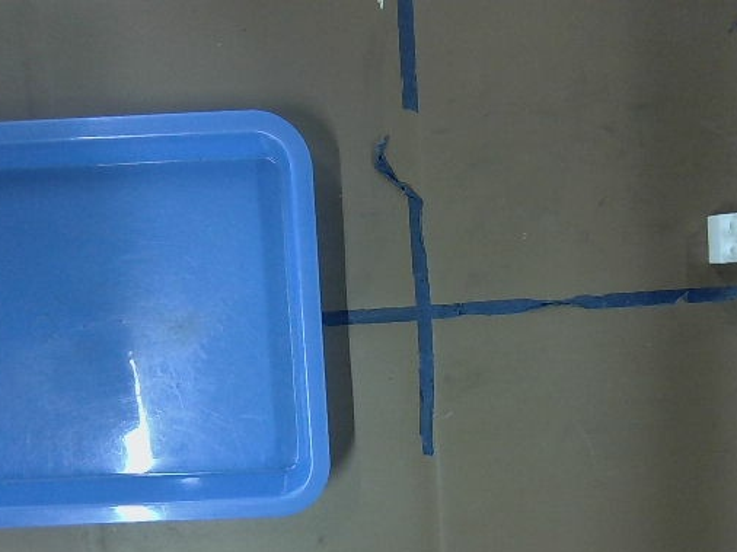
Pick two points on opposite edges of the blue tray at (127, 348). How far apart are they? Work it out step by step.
Actual size ≈ 26.5 cm
Opposite edges: (116, 117), (131, 521)
Size in pixels = √((131 - 116)² + (521 - 117)²) = 404 px
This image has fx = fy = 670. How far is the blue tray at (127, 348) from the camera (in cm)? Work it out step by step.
Distance from the camera = focal length × actual size / size in pixels = 670 × 26.5 / 404 = 43.9 cm
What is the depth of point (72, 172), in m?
0.451
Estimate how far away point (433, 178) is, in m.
0.452
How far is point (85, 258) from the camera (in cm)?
45.9
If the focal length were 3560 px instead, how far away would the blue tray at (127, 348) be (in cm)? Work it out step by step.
Distance from the camera = focal length × actual size / size in pixels = 3560 × 26.5 / 404 = 233.5 cm
